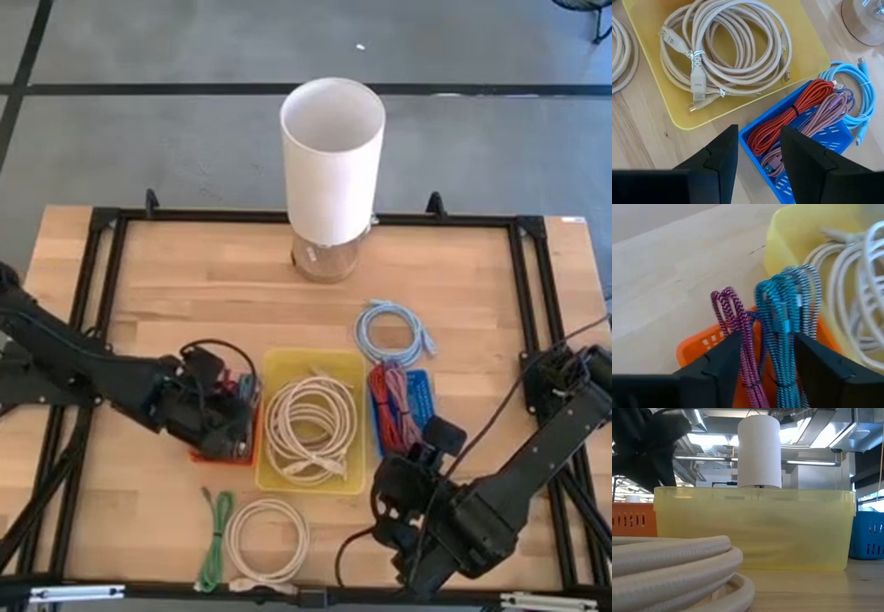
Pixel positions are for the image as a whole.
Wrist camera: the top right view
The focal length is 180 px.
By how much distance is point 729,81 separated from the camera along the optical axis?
25.0cm

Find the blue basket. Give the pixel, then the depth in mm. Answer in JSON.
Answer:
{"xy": [829, 141], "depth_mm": 305}

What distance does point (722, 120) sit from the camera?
0.285 m

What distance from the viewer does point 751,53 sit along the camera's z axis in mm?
284

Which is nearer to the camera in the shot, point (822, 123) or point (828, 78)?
point (822, 123)

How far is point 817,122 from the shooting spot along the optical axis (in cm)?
26.8

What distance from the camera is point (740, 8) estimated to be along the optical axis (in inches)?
10.83

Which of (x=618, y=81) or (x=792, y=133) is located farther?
(x=618, y=81)

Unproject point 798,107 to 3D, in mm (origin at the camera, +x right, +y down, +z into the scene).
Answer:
(74, 9, 272)

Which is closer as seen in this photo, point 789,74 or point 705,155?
point 705,155

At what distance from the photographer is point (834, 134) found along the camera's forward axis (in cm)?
30.0

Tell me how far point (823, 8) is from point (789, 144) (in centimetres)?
43.2

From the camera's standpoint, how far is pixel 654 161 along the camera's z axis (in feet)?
0.796

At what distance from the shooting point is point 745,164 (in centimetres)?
28.1

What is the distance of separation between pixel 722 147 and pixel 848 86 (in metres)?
0.392

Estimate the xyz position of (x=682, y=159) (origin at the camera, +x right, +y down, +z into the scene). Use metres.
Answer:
(-0.091, 0.080, 0.254)

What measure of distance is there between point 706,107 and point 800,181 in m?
0.220

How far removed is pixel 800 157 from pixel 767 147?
19.5cm
